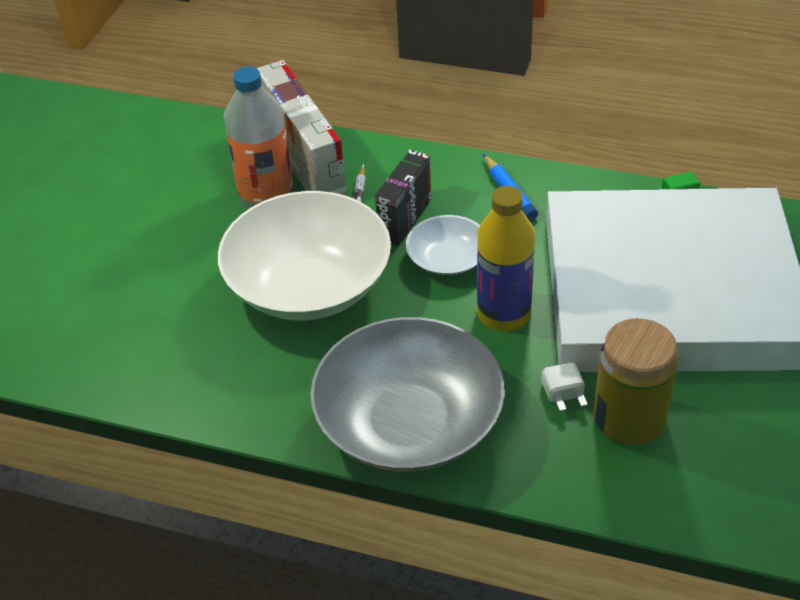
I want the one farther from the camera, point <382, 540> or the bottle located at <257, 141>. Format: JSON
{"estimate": "point <382, 540>"}
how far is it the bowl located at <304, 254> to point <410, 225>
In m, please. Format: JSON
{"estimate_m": 0.13}
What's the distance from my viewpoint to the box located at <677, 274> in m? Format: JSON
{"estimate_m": 1.26}
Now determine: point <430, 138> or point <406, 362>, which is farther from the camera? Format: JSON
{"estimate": "point <430, 138>"}
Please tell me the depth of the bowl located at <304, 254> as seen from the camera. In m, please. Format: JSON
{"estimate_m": 1.37}
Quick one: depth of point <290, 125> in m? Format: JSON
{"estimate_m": 1.41}
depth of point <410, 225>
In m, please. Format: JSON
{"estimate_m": 1.39}
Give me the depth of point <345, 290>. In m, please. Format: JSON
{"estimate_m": 1.32}
